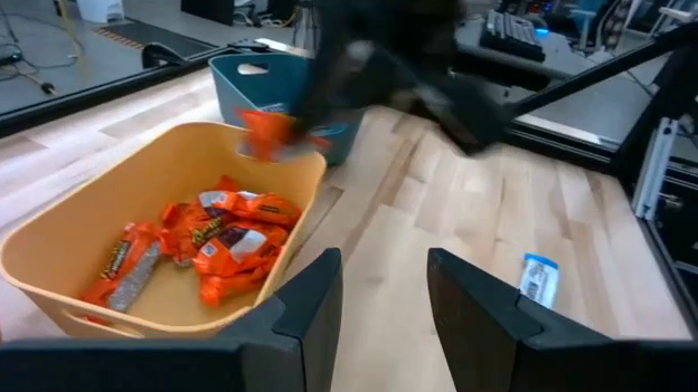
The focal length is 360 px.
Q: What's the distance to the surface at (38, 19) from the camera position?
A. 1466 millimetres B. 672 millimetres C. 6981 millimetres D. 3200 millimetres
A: D
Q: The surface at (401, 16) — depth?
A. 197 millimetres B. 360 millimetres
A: A
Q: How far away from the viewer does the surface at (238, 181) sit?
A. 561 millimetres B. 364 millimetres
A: B
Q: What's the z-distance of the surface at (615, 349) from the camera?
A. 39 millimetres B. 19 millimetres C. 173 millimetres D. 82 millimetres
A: A
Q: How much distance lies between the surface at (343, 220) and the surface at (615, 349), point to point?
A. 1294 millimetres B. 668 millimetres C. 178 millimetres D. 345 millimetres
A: D
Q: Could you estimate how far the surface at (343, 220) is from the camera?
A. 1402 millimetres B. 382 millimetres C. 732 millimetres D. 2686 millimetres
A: B
